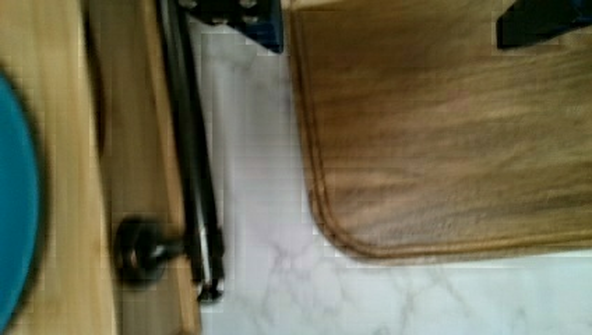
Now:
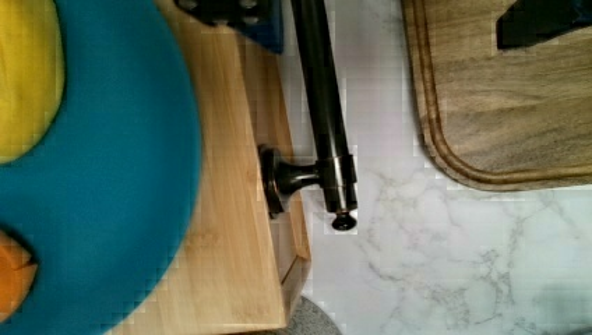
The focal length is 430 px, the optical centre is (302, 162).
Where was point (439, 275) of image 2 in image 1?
out of view
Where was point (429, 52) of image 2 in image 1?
[317, 130]
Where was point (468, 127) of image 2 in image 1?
[353, 201]
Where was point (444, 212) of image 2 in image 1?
[336, 286]
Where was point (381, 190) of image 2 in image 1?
[276, 261]
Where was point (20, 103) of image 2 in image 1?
out of view
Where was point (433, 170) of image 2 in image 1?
[325, 243]
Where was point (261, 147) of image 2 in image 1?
[132, 217]
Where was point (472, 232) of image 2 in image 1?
[364, 307]
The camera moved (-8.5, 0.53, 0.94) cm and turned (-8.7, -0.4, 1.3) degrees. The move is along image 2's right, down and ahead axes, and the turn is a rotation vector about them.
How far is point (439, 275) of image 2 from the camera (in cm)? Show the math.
Match in image 1: out of view, so can't triangulate
Depth by eye ≈ 36.0 cm
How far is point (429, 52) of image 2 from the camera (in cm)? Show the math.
Match in image 1: (317, 130)
Lens distortion: small
With the camera's turn undone = (317, 130) rotated by (8.7, 0.4, -1.3) degrees = (319, 63)
Parallax in x = 319 − 429 = -110 px
Pixels from centre = 319 − 302 = 17 px
Depth = (focal length × move right − pixels from centre × move ahead) ÷ parallax = (430 × (-8.5) − 17 × 0.94) ÷ (-110) = (-3655 − 15.98) ÷ (-110) = -3670.98 ÷ (-110) = 33.4 cm
